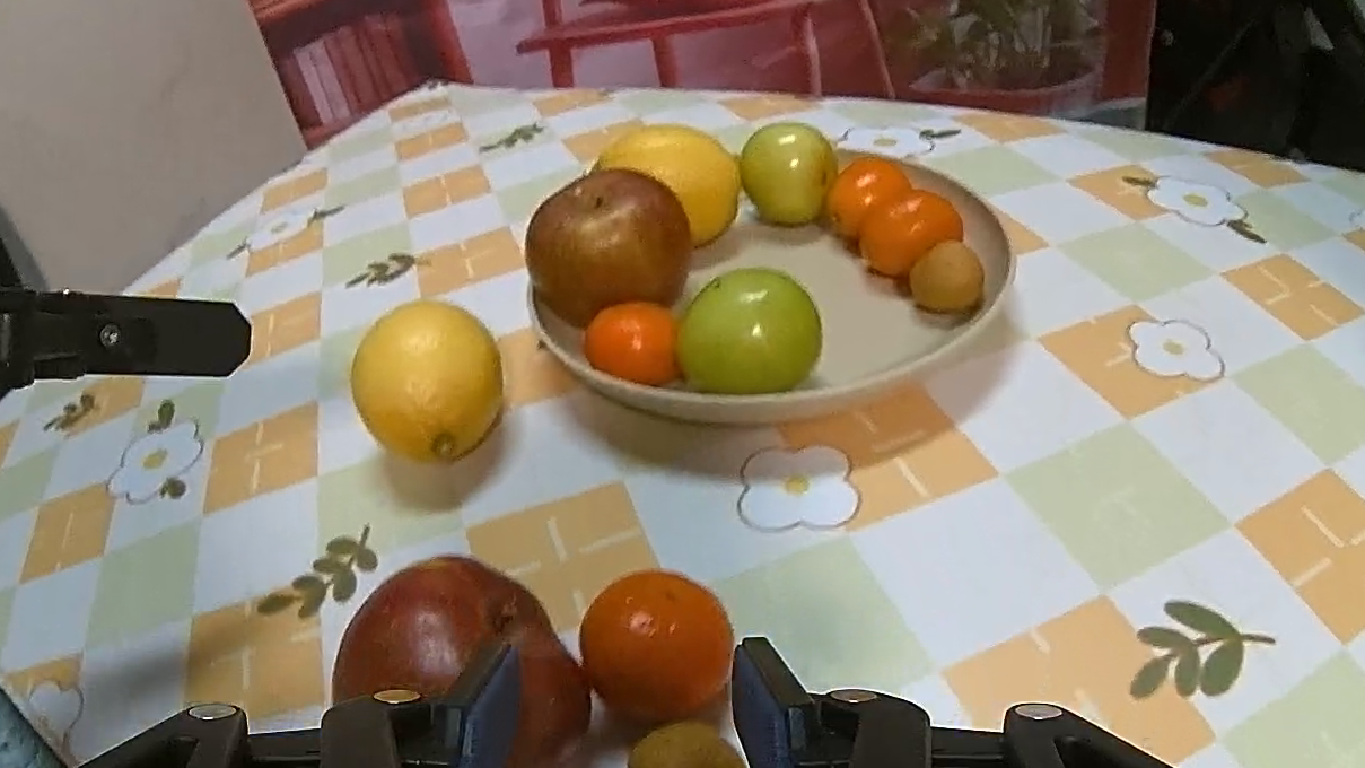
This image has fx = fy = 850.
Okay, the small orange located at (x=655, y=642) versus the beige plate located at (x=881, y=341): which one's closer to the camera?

The small orange

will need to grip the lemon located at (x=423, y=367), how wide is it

Around 2.1 in

